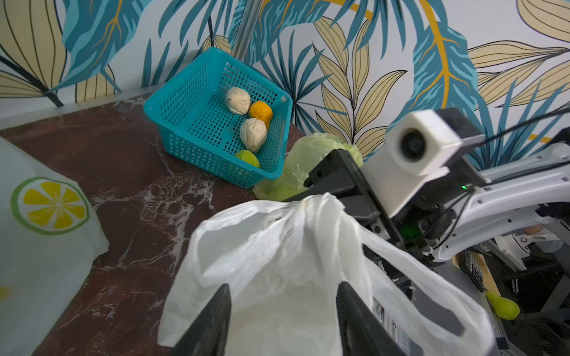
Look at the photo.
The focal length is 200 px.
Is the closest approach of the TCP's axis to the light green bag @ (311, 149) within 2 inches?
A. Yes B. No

B. No

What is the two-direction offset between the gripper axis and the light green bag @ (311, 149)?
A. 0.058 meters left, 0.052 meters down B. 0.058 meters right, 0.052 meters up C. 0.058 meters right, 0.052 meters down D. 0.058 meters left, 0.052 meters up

C. 0.058 meters right, 0.052 meters down

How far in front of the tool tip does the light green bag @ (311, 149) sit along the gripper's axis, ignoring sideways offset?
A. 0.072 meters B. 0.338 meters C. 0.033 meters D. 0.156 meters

B. 0.338 meters

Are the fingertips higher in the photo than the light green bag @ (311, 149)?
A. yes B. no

B. no

